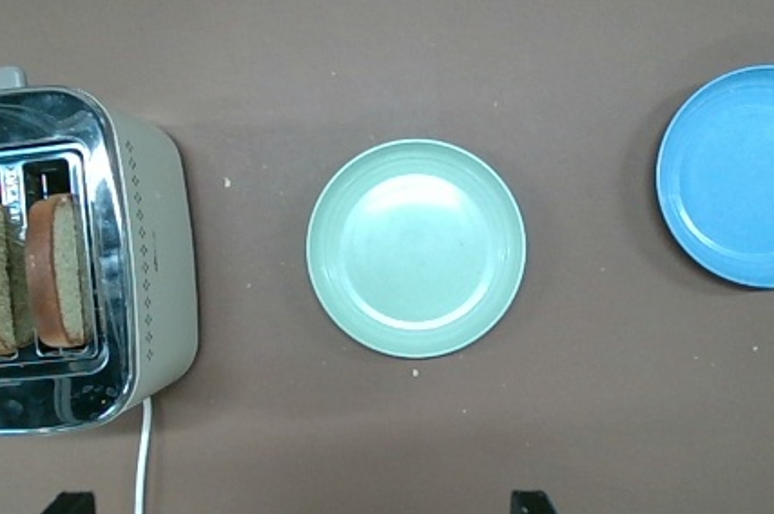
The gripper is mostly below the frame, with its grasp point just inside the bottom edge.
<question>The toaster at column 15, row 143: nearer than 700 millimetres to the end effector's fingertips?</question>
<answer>Yes</answer>
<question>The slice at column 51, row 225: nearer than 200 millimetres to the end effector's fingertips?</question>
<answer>No</answer>
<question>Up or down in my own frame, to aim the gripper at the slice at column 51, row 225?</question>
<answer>Up</answer>
